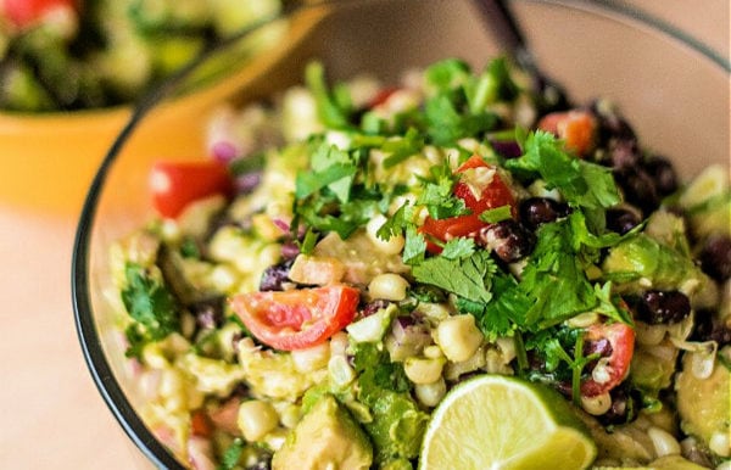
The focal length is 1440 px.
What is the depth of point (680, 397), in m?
0.331
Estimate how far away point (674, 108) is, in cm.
39.9
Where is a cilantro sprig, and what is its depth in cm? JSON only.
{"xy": [148, 307], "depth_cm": 34.9}
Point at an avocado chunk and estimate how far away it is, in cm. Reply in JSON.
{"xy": [648, 266], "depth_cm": 32.6}
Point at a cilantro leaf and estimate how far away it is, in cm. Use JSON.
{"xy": [565, 173], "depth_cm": 33.2}
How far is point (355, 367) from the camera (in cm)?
31.6
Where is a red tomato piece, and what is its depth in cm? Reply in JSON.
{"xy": [297, 314], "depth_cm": 32.8}
